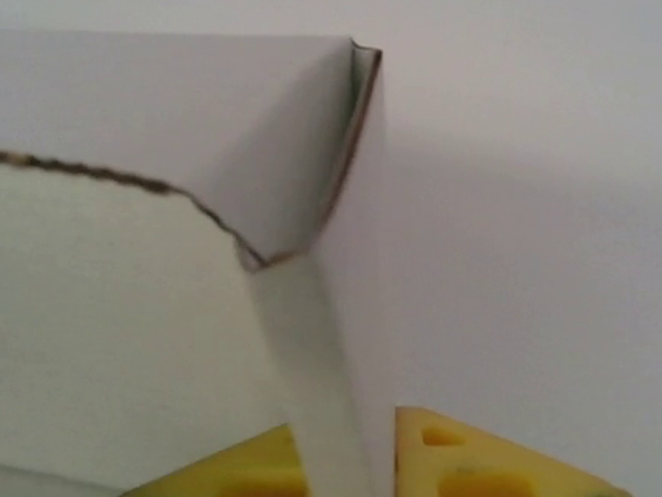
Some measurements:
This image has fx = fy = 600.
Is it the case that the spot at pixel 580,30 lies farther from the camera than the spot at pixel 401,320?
Yes.
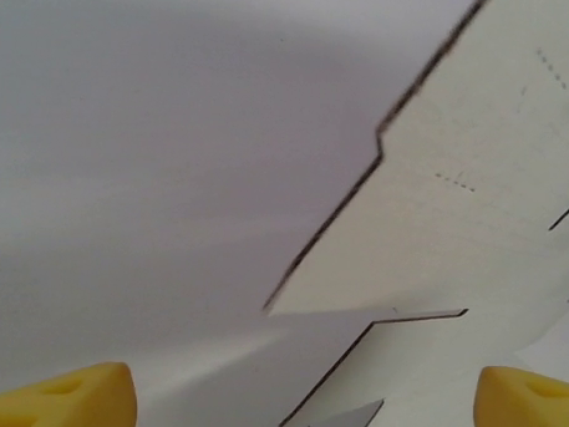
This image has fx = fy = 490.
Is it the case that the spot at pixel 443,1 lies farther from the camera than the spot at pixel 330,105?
Yes.
